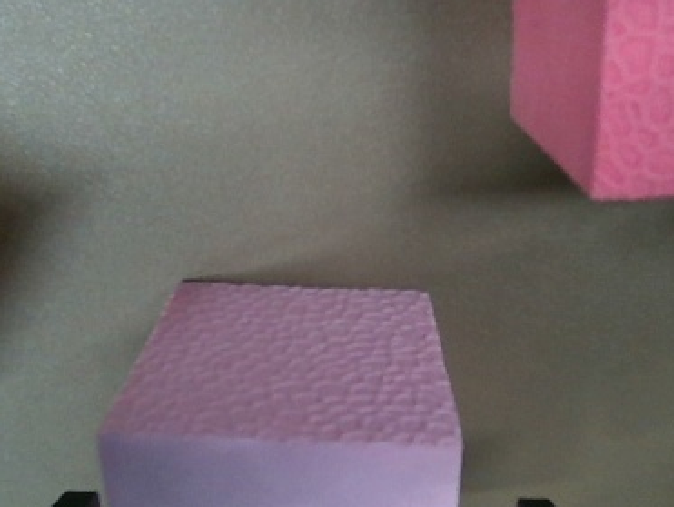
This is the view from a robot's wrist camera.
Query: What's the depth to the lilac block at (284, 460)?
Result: 110 millimetres.
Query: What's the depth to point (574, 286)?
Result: 165 millimetres.
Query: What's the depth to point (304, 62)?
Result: 148 millimetres.
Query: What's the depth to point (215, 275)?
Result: 166 millimetres.
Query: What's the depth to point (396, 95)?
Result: 150 millimetres.
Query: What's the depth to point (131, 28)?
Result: 147 millimetres.
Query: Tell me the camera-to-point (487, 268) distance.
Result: 164 millimetres.
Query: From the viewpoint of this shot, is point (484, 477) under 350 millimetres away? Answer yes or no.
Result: Yes.
